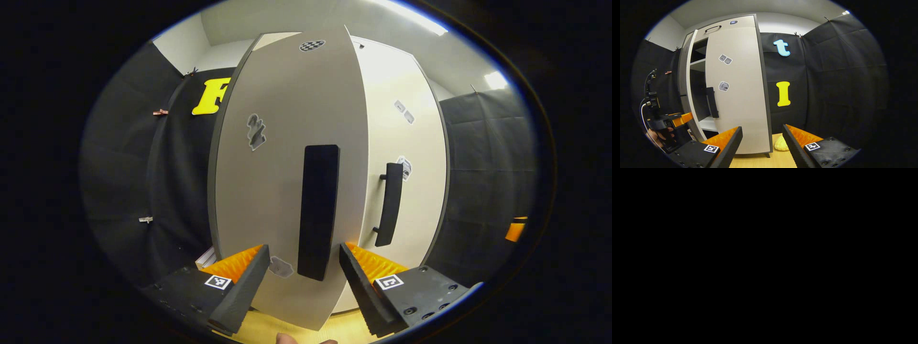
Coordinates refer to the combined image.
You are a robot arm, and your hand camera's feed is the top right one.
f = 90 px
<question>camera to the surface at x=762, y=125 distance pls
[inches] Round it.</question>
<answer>Its depth is about 14 in.</answer>
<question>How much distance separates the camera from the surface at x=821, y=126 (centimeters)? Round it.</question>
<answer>Around 83 cm.</answer>
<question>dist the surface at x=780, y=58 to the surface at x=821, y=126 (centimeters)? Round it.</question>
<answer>Approximately 110 cm.</answer>
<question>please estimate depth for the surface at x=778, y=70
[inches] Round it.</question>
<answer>41 in from the camera.</answer>
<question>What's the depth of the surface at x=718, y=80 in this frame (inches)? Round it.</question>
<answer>About 13 in from the camera.</answer>
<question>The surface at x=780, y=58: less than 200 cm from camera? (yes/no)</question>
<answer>yes</answer>
